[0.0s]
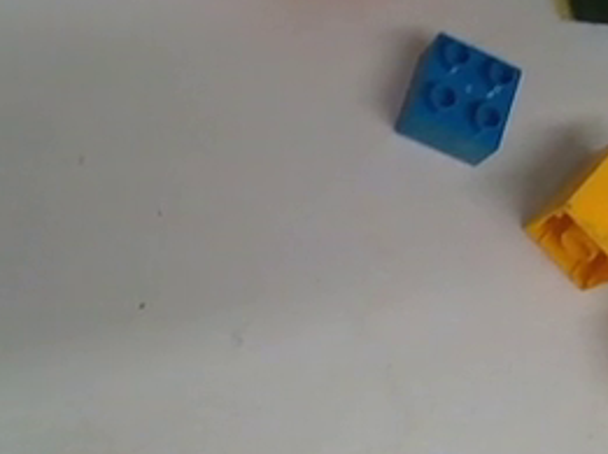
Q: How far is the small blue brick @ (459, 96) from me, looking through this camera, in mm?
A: 296
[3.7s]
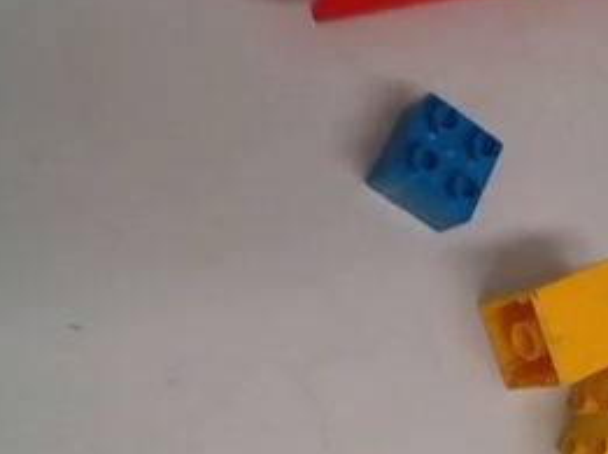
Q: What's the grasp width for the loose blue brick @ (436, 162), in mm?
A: 36
